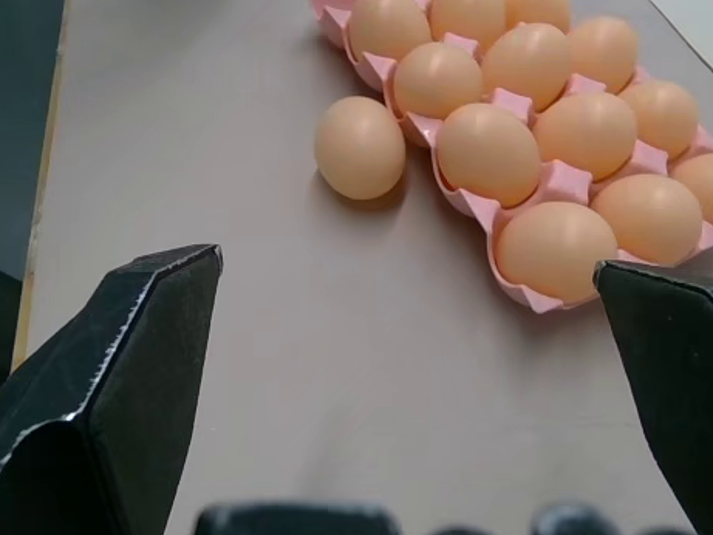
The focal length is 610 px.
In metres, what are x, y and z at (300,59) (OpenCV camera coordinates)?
(-0.030, -0.115, 0.330)

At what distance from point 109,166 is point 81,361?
22.5 cm

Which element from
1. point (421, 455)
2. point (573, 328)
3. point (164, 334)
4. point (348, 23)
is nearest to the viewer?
point (164, 334)

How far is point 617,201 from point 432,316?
8.5 centimetres

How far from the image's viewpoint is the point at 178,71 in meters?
0.310

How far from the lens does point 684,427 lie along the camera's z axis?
3.07 inches

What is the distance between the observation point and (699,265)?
0.875 ft

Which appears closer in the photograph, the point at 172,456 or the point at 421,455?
the point at 172,456

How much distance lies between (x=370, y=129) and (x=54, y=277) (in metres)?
0.135

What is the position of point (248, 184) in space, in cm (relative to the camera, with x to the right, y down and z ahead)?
(-4.7, -3.7, 26.8)

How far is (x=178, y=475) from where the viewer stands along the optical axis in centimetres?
8.1

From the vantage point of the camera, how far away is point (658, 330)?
0.083 meters

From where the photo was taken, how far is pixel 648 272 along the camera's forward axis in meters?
0.087

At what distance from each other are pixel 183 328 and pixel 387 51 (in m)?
0.231

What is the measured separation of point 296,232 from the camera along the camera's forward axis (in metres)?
0.254

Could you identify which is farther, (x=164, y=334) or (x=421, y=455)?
(x=421, y=455)

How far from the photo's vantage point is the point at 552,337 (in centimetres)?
23.7

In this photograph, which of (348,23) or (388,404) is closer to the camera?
(388,404)

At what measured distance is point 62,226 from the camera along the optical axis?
24.5 cm

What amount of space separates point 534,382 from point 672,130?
133 mm

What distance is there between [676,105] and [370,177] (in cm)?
14.3

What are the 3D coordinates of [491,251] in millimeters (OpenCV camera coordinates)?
(50, -6, 227)

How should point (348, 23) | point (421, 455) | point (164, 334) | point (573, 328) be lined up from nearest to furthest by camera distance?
point (164, 334) < point (421, 455) < point (573, 328) < point (348, 23)
